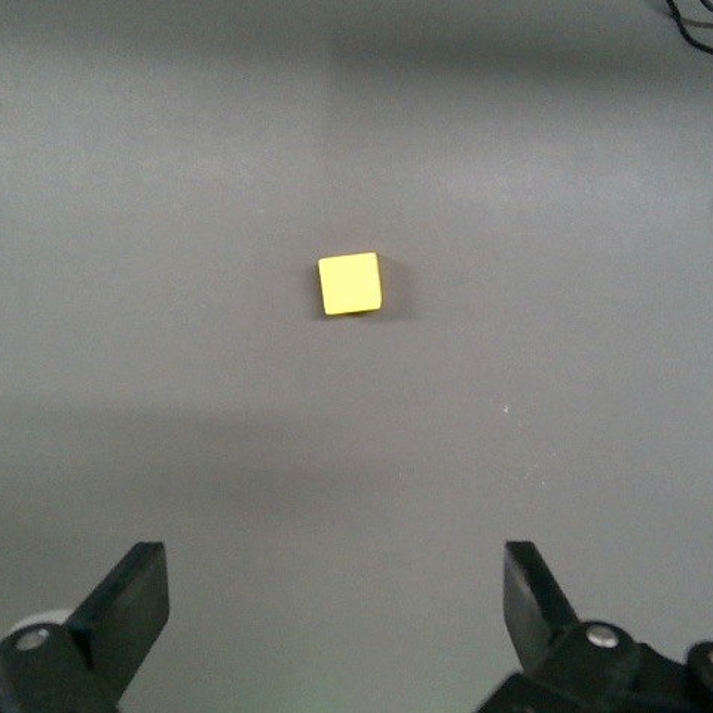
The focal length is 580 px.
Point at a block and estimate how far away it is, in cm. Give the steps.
Pixel: (349, 278)
Endpoints: (322, 287), (379, 280)
Size in pixels = √((379 − 322)² + (287 − 280)²) = 57 px
True size ≈ 5.1 cm
Distance = focal length × true size ÷ size in pixels = 580 × 5.1 ÷ 57 = 51.9 cm
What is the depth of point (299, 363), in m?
0.579
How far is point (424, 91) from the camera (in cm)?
52.9
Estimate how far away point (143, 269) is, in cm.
57.2
